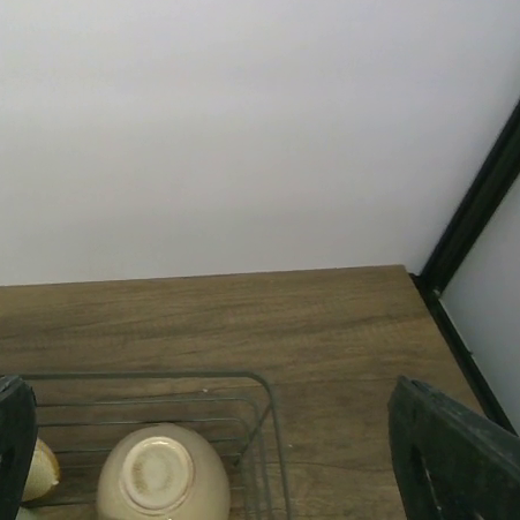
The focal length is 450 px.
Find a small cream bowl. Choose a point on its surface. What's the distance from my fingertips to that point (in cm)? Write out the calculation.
Where the fingertips would meet: at (212, 405), depth ≈ 9.5 cm
Small cream bowl: at (161, 479), depth ≈ 35.0 cm
Forward = object depth − fingertip depth = 35.0 − 9.5 = 25.5 cm
Right of the fingertips ≈ -3.6 cm
Down from the fingertips ≈ 15.0 cm
Total distance = √(forward² + right² + down²) = √(25.5² + (-3.6)² + 15.0²) = 29.8 cm
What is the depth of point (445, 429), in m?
0.072
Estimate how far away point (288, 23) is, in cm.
38.8
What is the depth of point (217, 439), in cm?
45.1
